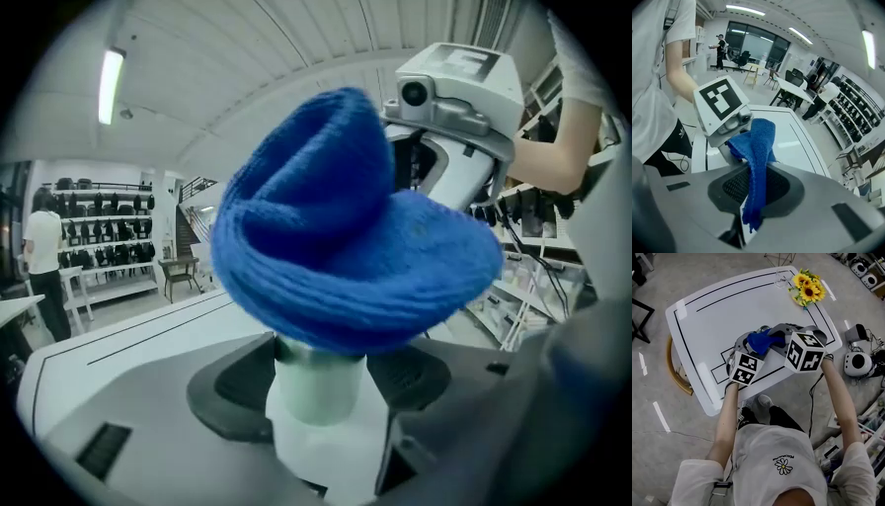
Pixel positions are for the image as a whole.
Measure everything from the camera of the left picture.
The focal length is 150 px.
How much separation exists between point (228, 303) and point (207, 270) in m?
2.66

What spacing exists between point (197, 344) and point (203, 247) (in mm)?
3084

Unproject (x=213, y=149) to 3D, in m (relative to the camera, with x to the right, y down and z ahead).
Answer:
(-2.135, -2.174, 2.260)

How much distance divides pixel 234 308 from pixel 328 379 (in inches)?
13.16

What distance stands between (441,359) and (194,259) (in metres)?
2.95

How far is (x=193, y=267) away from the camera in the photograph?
208.9 cm

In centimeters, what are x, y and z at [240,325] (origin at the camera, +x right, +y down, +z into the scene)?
(-14.9, 13.5, 25.1)

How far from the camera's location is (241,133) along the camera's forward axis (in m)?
2.03

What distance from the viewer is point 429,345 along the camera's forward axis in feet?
0.18

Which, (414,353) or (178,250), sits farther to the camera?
(178,250)

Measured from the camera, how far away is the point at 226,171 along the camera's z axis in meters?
3.35

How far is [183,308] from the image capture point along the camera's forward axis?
0.917 feet

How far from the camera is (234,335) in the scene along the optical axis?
22.1 centimetres

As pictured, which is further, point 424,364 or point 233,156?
point 233,156

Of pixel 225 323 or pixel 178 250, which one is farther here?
pixel 178 250

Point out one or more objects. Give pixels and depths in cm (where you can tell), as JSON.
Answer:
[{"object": "cloth", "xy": [345, 257]}, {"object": "drink container", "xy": [318, 388], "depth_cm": 6.3}]

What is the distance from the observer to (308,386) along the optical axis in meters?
0.06

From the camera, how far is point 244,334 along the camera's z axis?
22.7cm
